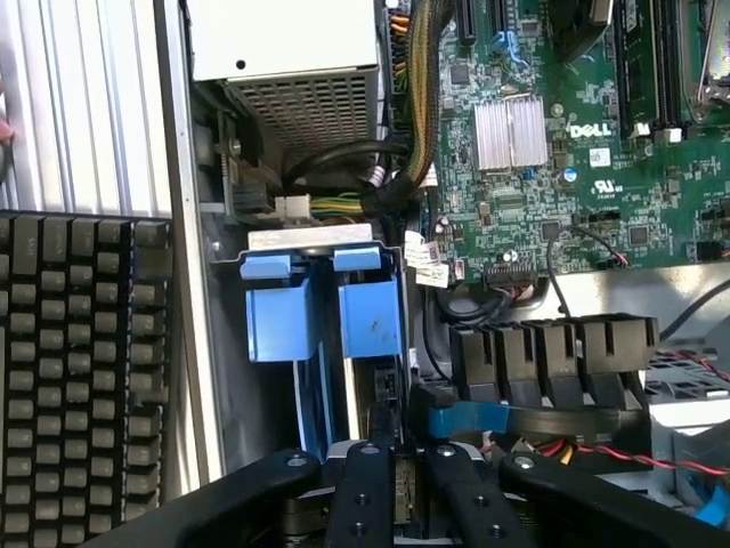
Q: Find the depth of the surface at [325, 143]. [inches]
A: 9.4 inches
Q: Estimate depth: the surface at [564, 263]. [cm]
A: 29.8 centimeters
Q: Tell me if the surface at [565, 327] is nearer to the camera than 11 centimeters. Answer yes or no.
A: no
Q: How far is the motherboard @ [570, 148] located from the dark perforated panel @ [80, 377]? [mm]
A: 359 millimeters
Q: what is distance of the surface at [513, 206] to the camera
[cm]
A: 29.6 centimeters
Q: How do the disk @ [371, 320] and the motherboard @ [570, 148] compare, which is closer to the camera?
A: the disk
